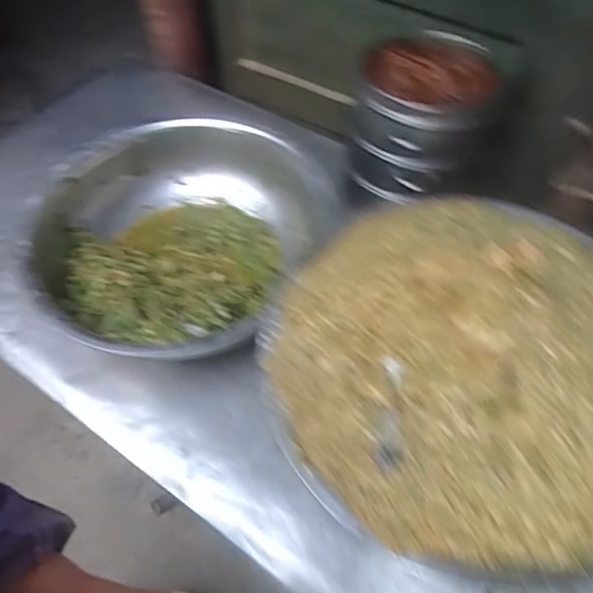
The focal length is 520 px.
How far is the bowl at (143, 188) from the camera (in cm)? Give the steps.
Edges: (32, 228), (332, 226)
True span ≈ 41.1 cm
Apparent span = √((332 − 32)² + (228 − 226)²) = 300 px
Distance from the camera = focal length × true span ÷ apparent span = 520 × 41.1 ÷ 300 = 71.2 cm
